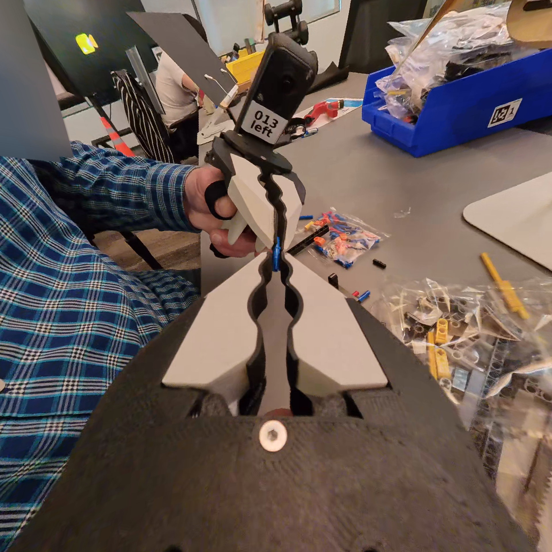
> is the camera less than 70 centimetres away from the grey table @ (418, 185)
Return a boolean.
True
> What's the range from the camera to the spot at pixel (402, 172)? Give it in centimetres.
39.1 centimetres
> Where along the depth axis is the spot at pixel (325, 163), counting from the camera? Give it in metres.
0.487 metres
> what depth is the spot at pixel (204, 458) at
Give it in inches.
1.8 inches
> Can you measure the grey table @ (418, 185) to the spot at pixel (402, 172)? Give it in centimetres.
4.8 centimetres
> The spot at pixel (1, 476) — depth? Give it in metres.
0.117 metres
